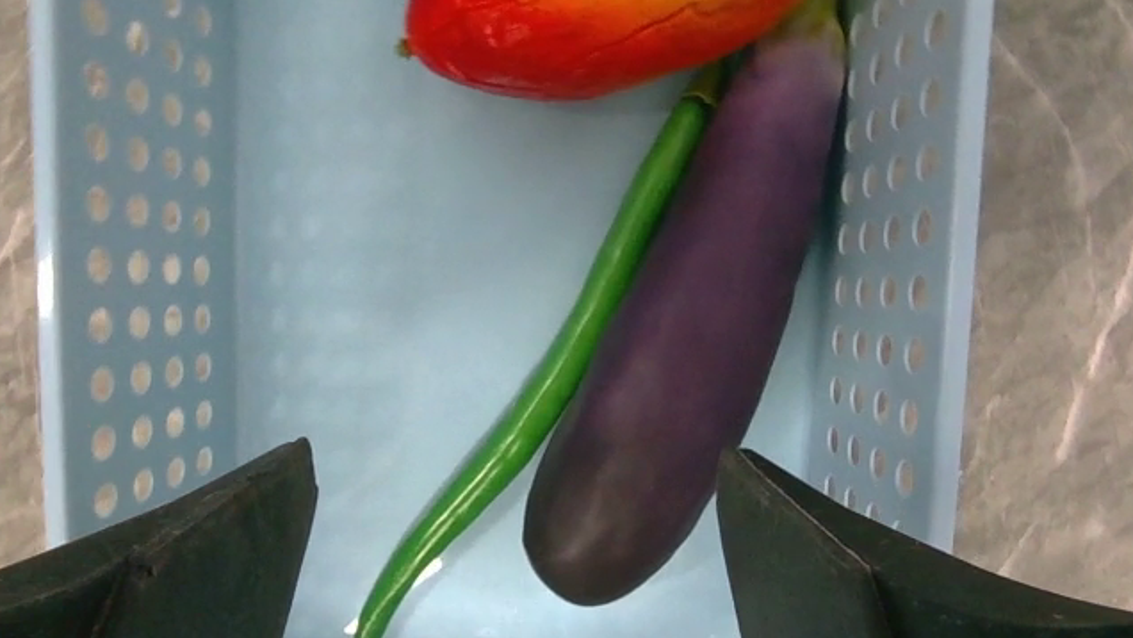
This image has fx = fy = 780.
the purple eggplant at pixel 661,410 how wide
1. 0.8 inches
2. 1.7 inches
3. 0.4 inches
2. 1.7 inches
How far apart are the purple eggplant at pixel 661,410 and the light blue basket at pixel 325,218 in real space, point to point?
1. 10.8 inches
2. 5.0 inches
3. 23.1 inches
2. 5.0 inches
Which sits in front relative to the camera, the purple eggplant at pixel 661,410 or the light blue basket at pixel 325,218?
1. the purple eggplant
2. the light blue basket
1. the purple eggplant
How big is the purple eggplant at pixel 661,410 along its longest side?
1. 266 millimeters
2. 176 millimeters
2. 176 millimeters
